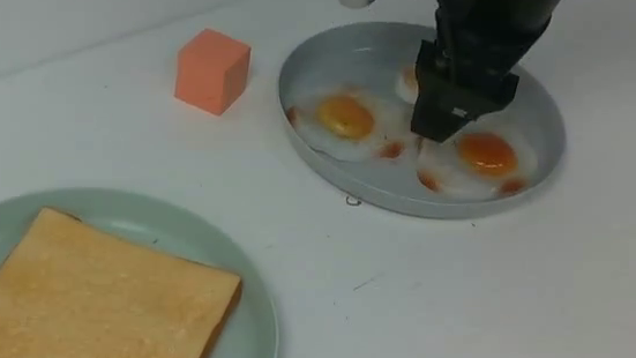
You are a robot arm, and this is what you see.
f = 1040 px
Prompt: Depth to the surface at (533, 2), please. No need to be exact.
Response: about 54 centimetres

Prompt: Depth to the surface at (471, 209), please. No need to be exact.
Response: about 63 centimetres

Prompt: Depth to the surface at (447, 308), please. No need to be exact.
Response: about 58 centimetres

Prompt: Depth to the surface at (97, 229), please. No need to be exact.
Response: about 56 centimetres

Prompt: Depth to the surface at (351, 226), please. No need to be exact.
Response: about 61 centimetres

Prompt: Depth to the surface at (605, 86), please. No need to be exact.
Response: about 77 centimetres

